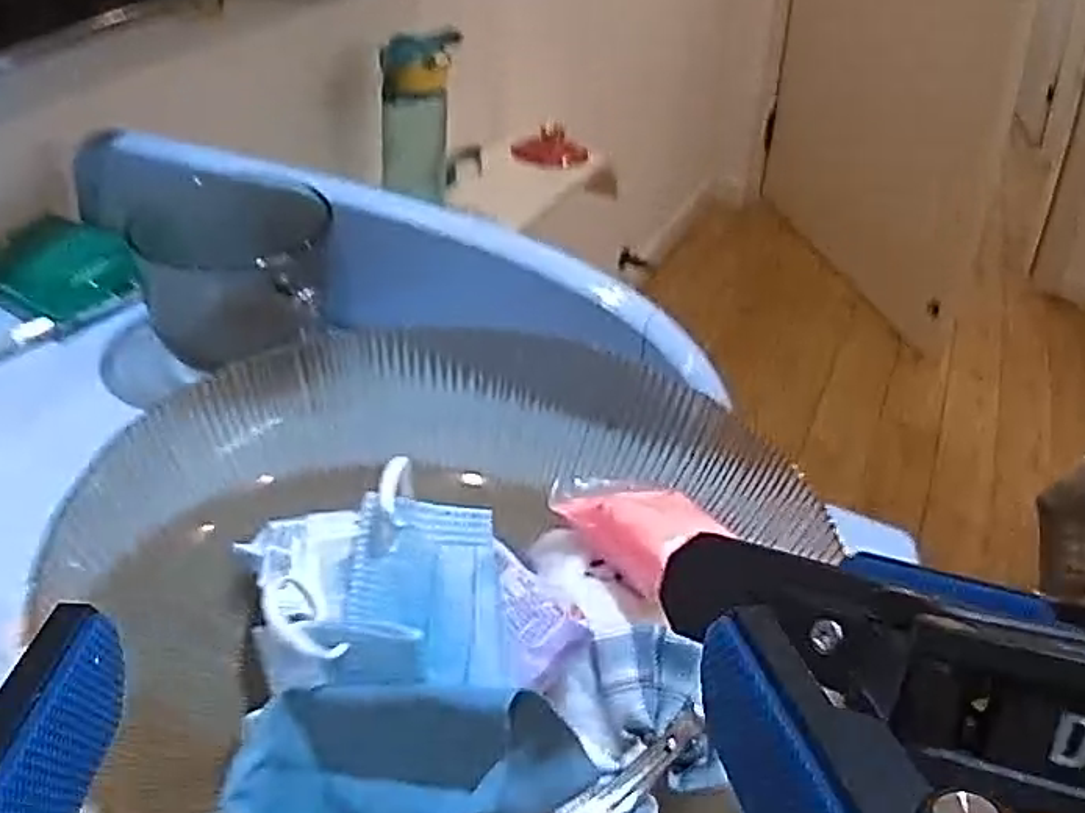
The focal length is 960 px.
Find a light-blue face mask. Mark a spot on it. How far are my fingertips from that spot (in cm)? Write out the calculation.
Where the fingertips would meet: at (401, 614), depth ≈ 13.1 cm
Light-blue face mask: at (427, 565), depth ≈ 25.6 cm
Ahead = object depth − fingertip depth = 25.6 − 13.1 = 12.5 cm
Right of the fingertips ≈ 0.7 cm
Down from the fingertips ≈ 2.0 cm
Straight-line distance = √(ahead² + right² + down²) = √(12.5² + 0.7² + 2.0²) = 12.7 cm
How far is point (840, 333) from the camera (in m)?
1.95
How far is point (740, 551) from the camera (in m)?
0.15
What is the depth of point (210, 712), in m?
0.31
